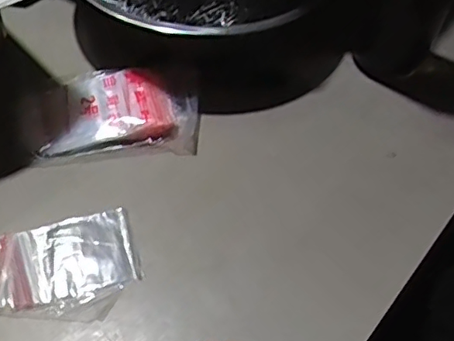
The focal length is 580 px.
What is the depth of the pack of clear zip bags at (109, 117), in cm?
48.7
